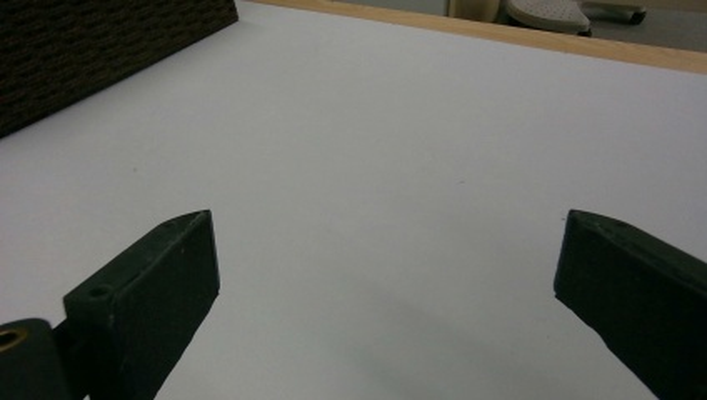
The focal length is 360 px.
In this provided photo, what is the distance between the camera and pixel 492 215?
226 millimetres

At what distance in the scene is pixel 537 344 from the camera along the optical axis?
0.169 meters

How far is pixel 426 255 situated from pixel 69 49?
407 mm

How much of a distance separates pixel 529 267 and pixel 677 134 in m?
0.173

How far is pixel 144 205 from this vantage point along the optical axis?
0.266m

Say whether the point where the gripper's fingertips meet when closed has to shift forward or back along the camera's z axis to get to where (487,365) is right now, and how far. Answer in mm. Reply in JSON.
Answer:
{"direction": "forward", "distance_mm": 53}

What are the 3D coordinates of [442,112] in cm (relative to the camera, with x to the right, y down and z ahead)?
(7.6, -7.4, 30.8)

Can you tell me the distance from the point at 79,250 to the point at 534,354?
11.02 inches

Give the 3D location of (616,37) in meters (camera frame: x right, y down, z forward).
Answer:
(1.112, -0.686, 1.520)

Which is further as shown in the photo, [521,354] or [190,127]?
[190,127]

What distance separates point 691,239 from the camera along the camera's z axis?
199 millimetres

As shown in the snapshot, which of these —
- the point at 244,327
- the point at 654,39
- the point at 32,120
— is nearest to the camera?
the point at 244,327

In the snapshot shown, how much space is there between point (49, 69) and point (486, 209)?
426mm

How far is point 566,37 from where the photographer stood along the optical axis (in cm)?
41.8

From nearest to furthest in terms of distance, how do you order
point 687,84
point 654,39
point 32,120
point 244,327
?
point 244,327
point 687,84
point 32,120
point 654,39

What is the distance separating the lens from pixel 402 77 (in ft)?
1.168

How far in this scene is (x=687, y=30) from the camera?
1495mm

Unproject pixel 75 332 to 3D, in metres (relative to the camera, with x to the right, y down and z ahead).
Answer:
(-0.045, 0.021, 0.058)

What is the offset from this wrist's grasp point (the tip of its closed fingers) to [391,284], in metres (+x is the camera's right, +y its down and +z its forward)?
(0.012, 0.040, 0.088)

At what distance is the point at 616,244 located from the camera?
2.99 inches

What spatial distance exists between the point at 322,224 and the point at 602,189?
182 mm

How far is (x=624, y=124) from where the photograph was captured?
0.274 meters

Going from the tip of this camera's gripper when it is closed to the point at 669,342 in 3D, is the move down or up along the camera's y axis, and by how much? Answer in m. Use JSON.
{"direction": "down", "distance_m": 0.020}

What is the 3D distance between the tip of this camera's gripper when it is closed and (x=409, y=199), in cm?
13.4

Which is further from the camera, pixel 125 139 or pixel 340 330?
pixel 125 139

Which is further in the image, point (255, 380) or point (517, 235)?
point (517, 235)

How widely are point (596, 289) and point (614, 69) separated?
0.338 metres
